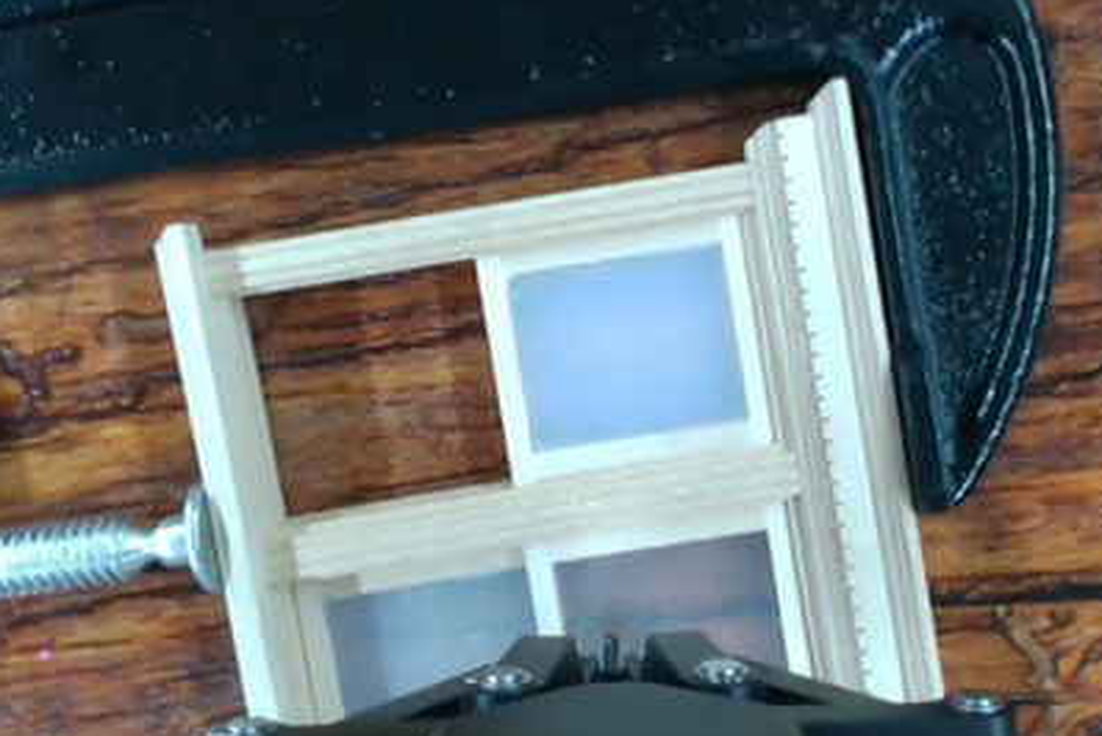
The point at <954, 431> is 2 centimeters above the table.
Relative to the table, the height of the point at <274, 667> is 2 centimeters.
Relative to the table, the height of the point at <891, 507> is 2 centimeters.
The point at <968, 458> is 2 centimeters above the table.
